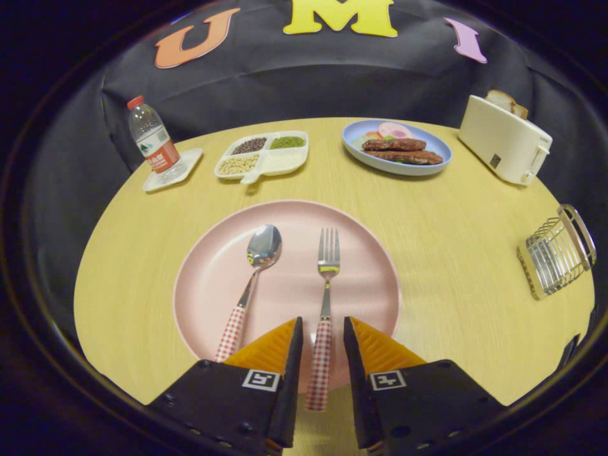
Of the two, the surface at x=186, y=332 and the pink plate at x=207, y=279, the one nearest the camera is the surface at x=186, y=332.
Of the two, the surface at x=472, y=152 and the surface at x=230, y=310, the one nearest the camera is the surface at x=230, y=310.
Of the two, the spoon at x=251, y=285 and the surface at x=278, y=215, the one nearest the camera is the spoon at x=251, y=285.
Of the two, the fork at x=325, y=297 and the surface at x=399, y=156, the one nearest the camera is the fork at x=325, y=297.
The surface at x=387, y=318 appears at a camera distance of 0.143 metres.
